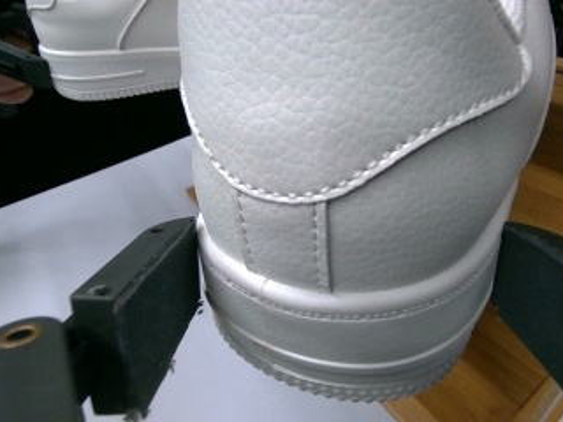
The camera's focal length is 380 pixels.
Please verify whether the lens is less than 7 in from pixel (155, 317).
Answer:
yep
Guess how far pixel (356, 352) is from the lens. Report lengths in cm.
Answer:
about 7.6 cm
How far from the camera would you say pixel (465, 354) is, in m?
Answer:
about 0.296 m
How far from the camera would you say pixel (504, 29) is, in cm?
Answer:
about 5.4 cm
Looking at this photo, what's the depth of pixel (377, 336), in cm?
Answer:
about 7.4 cm
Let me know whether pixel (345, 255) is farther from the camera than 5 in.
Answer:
nope
